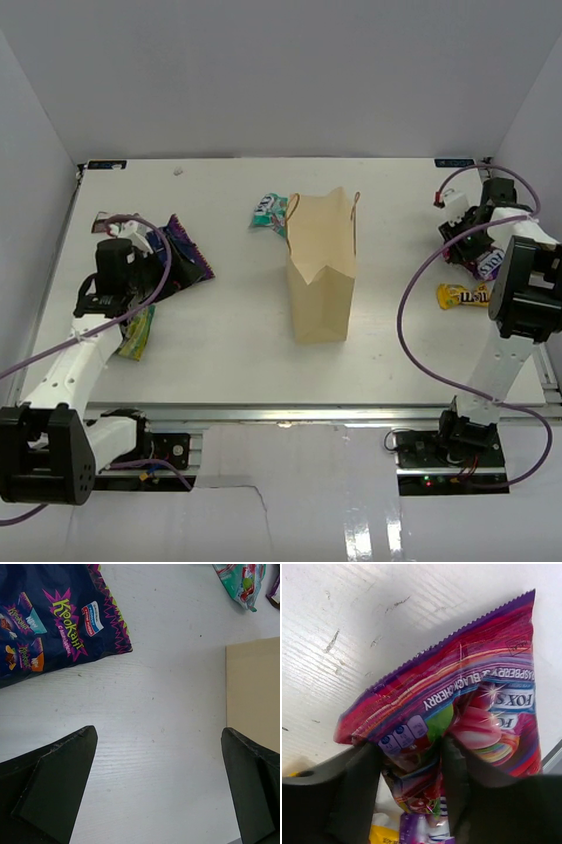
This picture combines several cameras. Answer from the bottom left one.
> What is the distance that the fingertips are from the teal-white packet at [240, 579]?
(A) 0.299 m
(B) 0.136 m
(A)
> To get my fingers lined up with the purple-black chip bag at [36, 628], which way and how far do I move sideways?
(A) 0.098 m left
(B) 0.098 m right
(A)
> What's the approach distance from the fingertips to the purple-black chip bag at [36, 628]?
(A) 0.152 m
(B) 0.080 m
(B)
